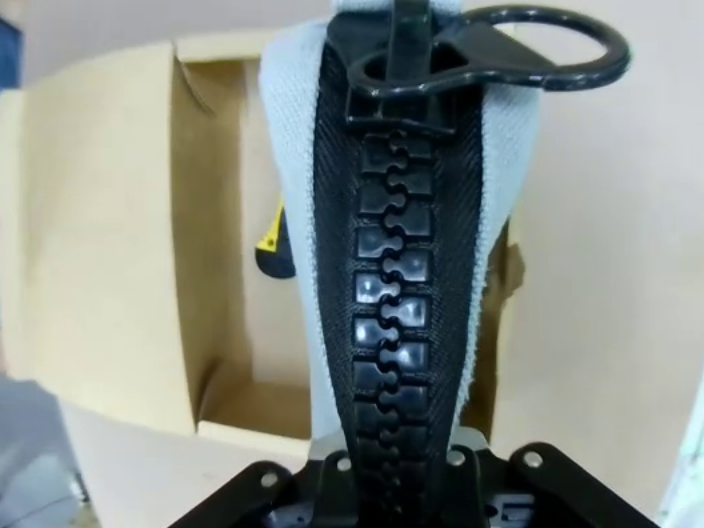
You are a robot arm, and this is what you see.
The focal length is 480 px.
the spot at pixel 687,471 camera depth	44 centimeters
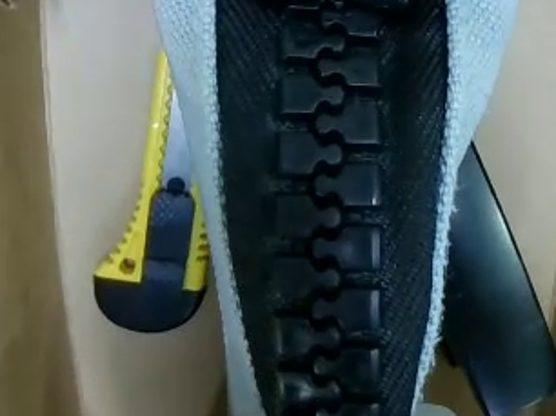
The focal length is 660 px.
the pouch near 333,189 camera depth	8 centimeters
